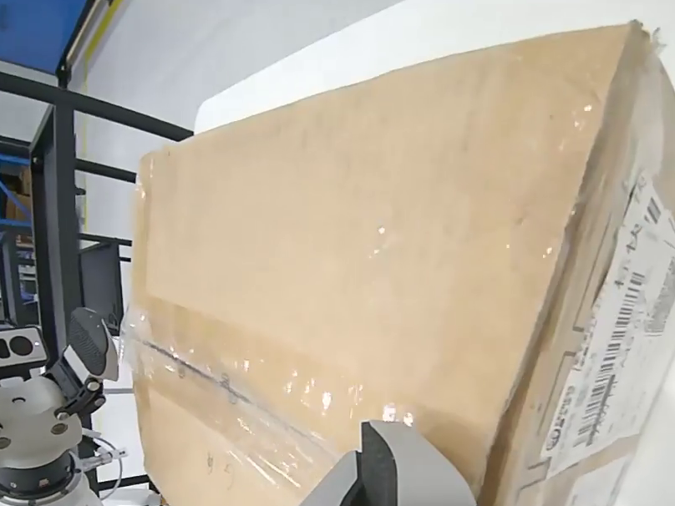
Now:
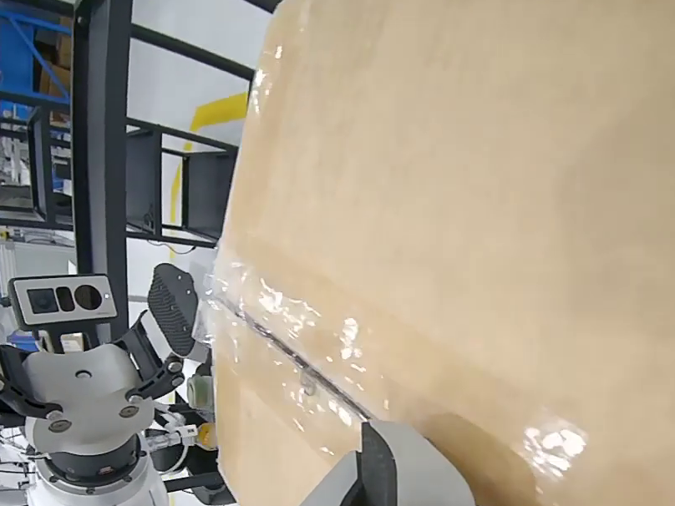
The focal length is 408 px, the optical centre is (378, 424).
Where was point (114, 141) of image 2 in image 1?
[69, 252]
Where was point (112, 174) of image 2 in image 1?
[68, 277]
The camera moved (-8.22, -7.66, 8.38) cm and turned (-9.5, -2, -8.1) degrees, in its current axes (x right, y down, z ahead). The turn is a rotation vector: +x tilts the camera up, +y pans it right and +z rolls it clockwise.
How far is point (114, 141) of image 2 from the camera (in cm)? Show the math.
Same point in image 1: (69, 252)
Lens distortion: too large to triangulate
Depth by eye ≈ 52.6 cm
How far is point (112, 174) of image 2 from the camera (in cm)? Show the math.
Same point in image 1: (68, 277)
Lens distortion: too large to triangulate
Depth by eye ≈ 54.2 cm
